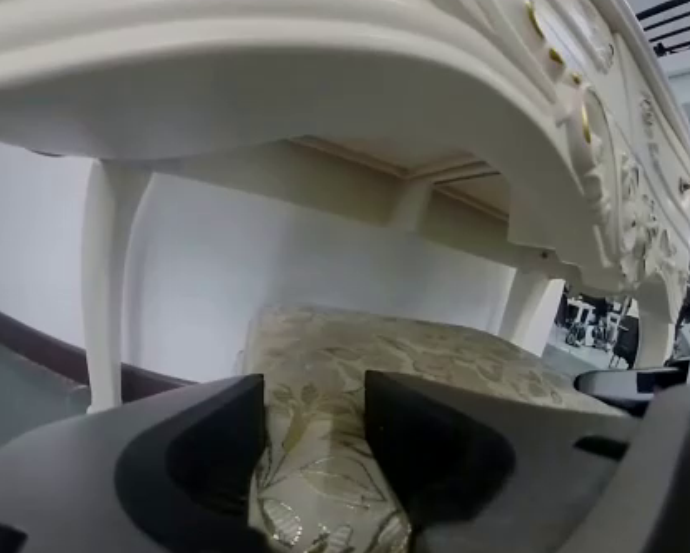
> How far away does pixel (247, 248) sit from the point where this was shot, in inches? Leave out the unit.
18.4
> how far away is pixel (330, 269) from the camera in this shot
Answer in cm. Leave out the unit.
52.5
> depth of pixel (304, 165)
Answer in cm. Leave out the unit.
40.3
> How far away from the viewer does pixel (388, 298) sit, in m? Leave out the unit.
0.581
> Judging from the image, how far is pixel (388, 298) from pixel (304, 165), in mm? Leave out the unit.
346
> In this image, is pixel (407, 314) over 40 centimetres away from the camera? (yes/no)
yes
